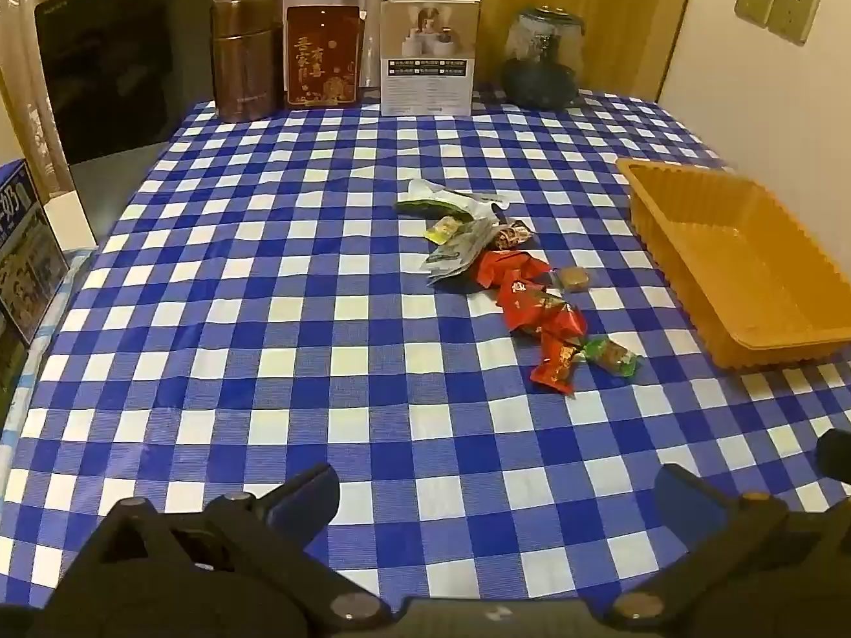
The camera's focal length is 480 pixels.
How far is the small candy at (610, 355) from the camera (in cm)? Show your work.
Actual size ~ 4.4 cm
Endpoints: (586, 342), (635, 370)
Apparent size = sqrt((635 - 586)**2 + (370 - 342)**2) = 56 px
Depth = focal length * actual size / apparent size = 480 * 4.4 / 56 = 37.7 cm
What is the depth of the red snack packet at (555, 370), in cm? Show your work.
Actual size ~ 3.4 cm
Endpoints: (551, 386), (563, 342)
Apparent size = sqrt((563 - 551)**2 + (386 - 342)**2) = 46 px
Depth = focal length * actual size / apparent size = 480 * 3.4 / 46 = 35.5 cm
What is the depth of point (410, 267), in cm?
42.2
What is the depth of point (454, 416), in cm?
32.4
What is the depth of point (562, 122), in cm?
68.7
